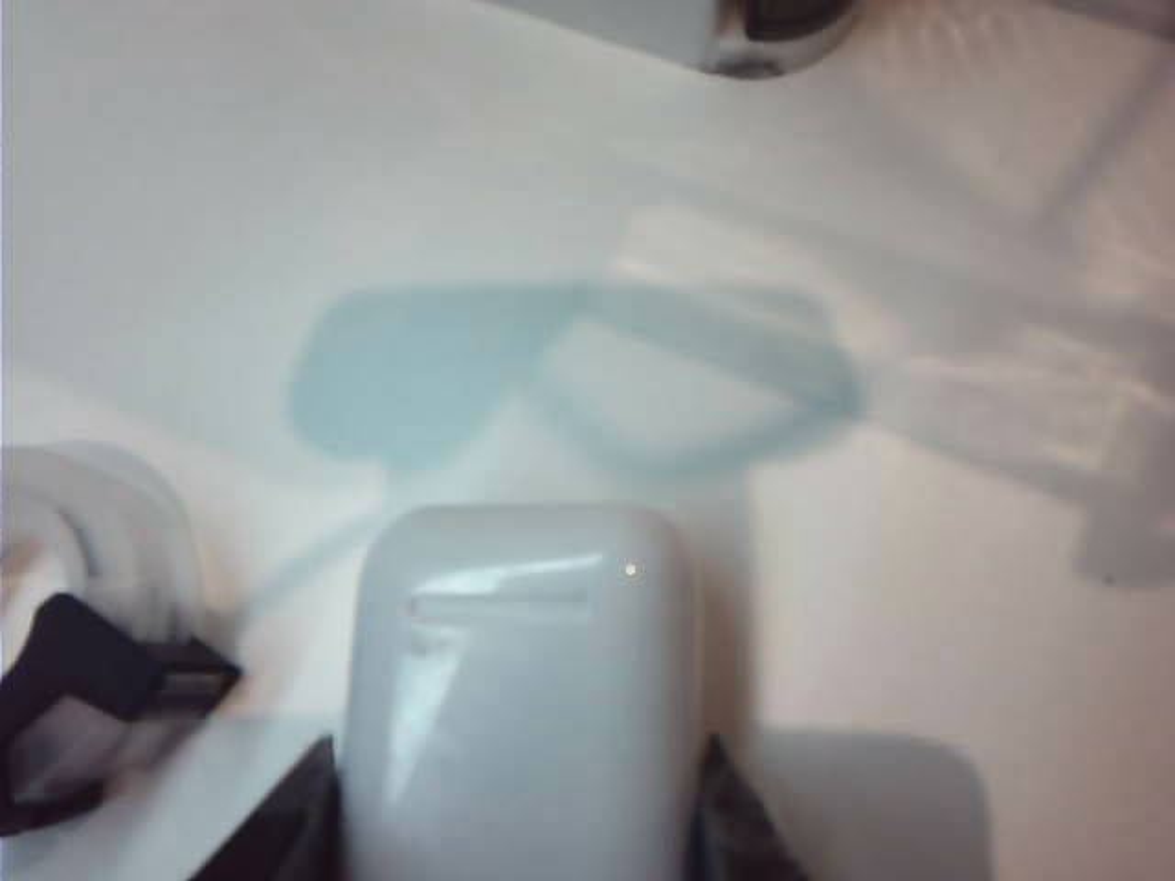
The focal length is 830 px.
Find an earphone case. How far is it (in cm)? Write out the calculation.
Position in the image: (518, 691)
Edges: (349, 692), (700, 692)
Span in pixels = 700 - 349 = 351 px
Physical span ≈ 4.1 cm
Distance = focal length * physical span / span in pixels = 830 * 4.1 / 351 = 9.7 cm
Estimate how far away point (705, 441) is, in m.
0.123
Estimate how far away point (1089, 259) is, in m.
0.123
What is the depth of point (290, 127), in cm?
14.5
